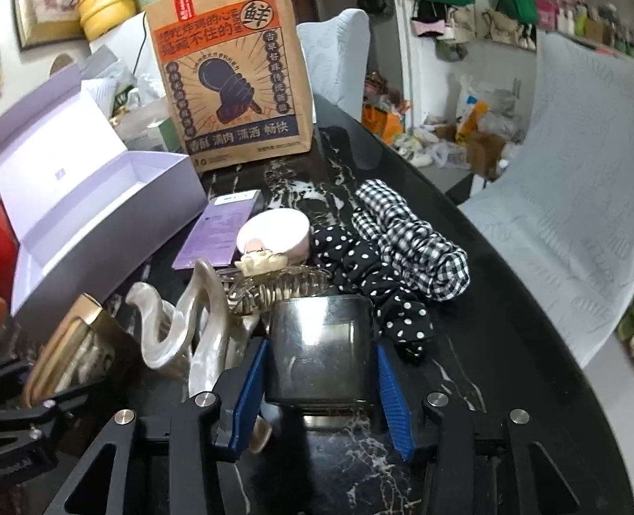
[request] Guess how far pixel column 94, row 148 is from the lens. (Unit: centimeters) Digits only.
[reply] 31.8
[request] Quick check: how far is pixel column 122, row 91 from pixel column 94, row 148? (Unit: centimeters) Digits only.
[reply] 29.9
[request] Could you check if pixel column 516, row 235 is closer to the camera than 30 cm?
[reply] no
